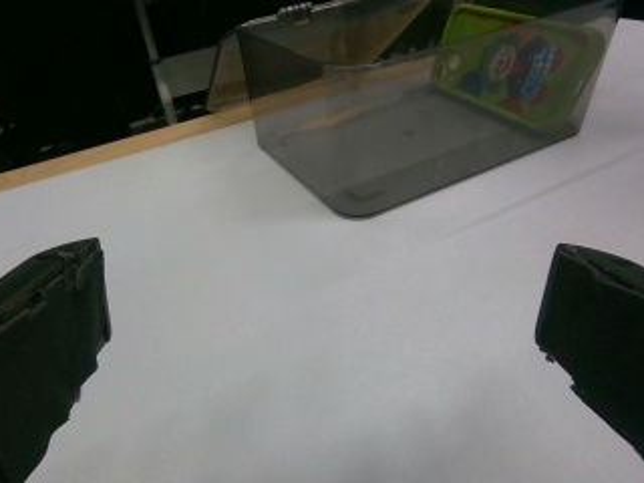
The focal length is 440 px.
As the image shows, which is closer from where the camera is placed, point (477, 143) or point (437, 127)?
point (437, 127)

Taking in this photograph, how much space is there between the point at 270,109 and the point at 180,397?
0.222m

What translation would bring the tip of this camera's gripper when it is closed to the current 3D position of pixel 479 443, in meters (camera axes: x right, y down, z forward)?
(0.061, 0.070, 0.059)

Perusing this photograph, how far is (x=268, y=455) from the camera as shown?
0.563 feet

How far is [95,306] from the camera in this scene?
7.9 centimetres

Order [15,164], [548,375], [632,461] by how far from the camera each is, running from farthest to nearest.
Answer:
1. [15,164]
2. [548,375]
3. [632,461]

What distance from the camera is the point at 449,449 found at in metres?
0.171

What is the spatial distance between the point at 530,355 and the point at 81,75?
1668 millimetres

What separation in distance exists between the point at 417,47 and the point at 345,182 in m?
0.247

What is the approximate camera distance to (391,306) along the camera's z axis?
230 millimetres

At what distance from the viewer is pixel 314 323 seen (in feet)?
0.738

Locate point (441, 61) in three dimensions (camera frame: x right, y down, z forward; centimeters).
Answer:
(6.7, -10.2, 25.4)

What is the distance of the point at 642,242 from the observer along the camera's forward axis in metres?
0.258

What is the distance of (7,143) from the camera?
1.415 m

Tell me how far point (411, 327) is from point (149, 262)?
16.5cm

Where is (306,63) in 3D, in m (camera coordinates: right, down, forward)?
(-0.009, -0.103, 0.254)

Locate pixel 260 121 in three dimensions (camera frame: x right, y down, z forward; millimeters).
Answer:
(-51, -99, 360)

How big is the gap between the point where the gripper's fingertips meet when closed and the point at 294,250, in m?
0.158

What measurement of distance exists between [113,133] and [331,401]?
1.665 meters

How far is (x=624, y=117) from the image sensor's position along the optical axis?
37.8cm

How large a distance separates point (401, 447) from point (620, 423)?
0.365 ft

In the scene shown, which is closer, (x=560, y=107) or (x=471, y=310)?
(x=471, y=310)

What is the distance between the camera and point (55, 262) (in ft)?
0.232

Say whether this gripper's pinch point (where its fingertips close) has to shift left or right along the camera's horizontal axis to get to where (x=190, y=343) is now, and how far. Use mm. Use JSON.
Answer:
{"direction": "left", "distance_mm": 66}

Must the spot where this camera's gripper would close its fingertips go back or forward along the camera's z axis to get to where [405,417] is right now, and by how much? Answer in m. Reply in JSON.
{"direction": "forward", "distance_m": 0.068}

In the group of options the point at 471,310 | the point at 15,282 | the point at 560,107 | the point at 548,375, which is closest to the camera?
the point at 15,282

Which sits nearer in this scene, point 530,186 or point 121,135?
point 530,186
